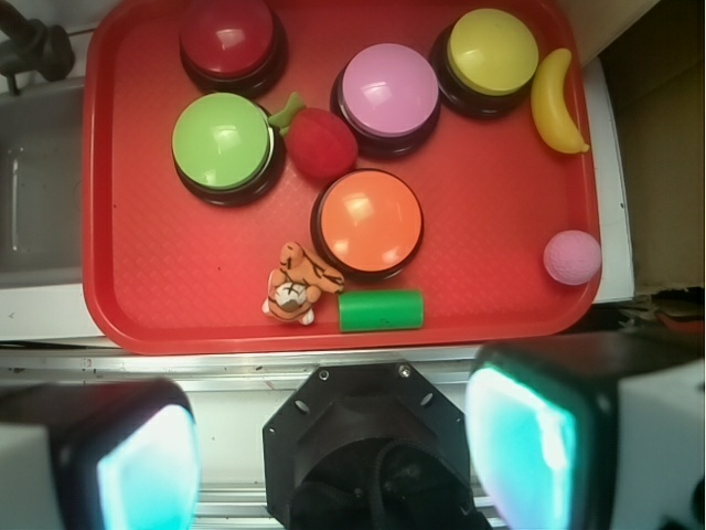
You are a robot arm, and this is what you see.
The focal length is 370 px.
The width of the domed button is 7.6 cm.
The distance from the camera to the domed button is 26.9 cm.
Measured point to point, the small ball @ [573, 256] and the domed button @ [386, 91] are 18.8 cm apart.
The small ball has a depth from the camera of 26.6 cm.
